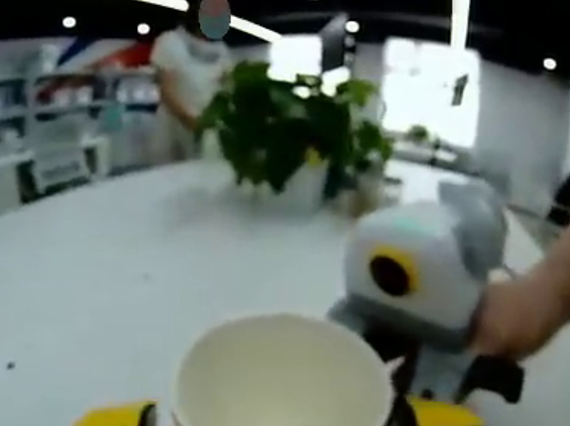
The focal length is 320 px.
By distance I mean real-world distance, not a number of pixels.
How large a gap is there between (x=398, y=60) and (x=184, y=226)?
5.23 metres

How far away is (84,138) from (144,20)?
12.409ft

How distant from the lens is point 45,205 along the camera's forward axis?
66.5 cm

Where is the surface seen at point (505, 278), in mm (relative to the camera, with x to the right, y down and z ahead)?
(364, 91, 439)

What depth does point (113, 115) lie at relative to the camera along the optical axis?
148.91 inches

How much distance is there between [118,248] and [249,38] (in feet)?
20.43

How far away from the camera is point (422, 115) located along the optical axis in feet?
15.29

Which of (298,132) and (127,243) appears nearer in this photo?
(127,243)

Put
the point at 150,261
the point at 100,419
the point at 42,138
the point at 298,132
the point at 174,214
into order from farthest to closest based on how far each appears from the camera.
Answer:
the point at 42,138
the point at 174,214
the point at 298,132
the point at 150,261
the point at 100,419

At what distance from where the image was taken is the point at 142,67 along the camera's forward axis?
4.91 metres

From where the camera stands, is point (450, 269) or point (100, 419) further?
point (450, 269)

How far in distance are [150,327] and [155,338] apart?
0.058 ft

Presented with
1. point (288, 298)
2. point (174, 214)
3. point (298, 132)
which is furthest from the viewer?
point (174, 214)

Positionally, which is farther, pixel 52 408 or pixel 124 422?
pixel 52 408

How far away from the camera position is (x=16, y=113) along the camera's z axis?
10.578ft

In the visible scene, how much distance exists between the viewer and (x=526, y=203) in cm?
410.0

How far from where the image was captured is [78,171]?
7.395ft

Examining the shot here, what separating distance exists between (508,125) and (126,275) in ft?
17.66

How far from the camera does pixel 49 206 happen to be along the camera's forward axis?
2.135 ft

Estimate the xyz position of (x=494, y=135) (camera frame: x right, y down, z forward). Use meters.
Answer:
(3.200, -1.332, 4.184)

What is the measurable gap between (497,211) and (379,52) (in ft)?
18.11

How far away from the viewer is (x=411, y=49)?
4.50 metres

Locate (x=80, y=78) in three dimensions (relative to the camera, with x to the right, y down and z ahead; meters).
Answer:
(-3.026, -2.200, 3.949)
